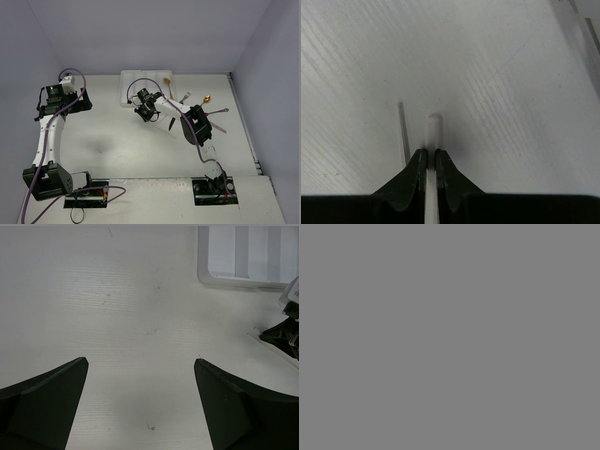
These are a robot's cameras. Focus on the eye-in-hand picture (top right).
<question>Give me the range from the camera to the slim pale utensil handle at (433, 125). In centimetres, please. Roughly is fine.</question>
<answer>14 centimeters</answer>
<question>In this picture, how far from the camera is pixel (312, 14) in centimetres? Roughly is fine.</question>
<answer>11 centimeters</answer>
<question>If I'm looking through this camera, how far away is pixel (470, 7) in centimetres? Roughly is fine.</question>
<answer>12 centimeters</answer>
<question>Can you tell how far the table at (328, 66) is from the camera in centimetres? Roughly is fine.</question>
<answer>12 centimeters</answer>
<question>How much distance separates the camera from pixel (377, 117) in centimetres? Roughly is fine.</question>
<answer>14 centimeters</answer>
